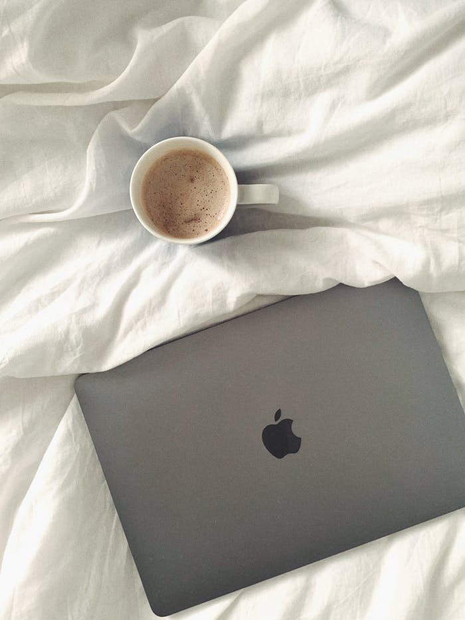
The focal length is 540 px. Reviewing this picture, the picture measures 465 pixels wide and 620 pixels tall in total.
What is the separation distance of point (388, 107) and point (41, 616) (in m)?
0.71

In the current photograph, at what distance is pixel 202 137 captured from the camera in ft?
2.14

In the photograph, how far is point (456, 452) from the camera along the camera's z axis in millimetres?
647

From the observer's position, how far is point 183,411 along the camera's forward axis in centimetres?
65

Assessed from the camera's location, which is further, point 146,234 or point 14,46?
point 146,234

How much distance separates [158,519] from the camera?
0.65m

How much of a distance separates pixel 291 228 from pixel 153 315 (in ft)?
0.69

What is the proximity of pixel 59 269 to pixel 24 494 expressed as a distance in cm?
28

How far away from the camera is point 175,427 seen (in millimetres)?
653

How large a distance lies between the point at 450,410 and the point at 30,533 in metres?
0.53

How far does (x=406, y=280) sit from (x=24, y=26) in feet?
1.67

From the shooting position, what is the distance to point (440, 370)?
658 mm

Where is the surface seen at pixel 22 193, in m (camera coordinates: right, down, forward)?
(-0.25, -0.14, 0.65)

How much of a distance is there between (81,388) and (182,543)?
22 centimetres

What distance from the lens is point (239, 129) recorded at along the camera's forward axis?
0.63 m

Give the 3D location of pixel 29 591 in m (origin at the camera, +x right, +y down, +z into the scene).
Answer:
(-0.24, 0.33, 0.64)

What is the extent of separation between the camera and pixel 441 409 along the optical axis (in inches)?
25.7

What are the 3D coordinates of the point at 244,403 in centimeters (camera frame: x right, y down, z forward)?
(1, 11, 65)

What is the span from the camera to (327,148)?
0.62 m
